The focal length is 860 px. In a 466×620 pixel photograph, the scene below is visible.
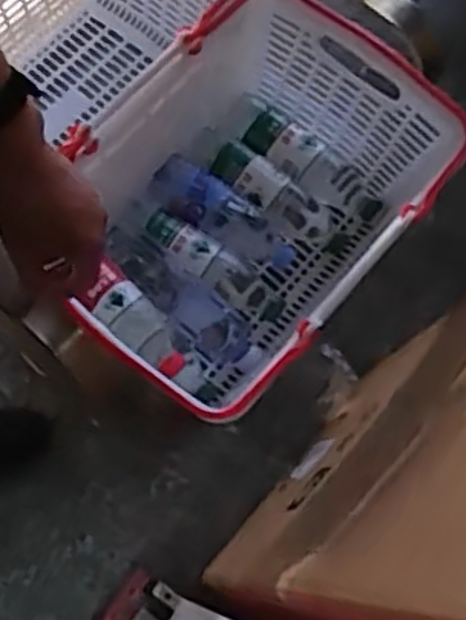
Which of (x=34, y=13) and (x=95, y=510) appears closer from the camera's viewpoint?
(x=34, y=13)

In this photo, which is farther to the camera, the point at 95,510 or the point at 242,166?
the point at 95,510

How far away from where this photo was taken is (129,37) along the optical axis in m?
1.120

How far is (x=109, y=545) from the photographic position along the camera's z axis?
136.6cm

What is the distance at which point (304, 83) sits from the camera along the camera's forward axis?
1.017 meters

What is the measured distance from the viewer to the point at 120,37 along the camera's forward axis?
112.1 cm

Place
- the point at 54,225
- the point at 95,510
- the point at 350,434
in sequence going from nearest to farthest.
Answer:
the point at 54,225, the point at 350,434, the point at 95,510

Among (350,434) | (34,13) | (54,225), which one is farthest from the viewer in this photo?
(350,434)

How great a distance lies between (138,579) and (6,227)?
2.441 feet

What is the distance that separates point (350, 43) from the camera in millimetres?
934

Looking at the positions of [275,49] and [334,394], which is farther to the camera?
[334,394]

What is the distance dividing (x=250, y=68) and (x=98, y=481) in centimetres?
71.2

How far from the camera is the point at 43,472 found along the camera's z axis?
1.390 meters

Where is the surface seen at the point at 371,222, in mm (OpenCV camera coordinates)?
(166, -108, 1075)

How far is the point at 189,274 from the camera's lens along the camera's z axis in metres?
1.003

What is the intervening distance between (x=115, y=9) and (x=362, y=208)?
42.6cm

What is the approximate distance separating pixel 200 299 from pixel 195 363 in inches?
3.02

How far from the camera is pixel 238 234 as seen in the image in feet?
3.540

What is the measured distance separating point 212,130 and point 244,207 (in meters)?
0.120

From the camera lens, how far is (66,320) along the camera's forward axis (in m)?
0.806

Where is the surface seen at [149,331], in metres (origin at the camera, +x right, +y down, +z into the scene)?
(-0.095, 0.024, 0.968)

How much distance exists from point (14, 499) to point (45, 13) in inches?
29.68

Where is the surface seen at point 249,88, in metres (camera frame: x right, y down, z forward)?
(0.020, -0.275, 1.060)
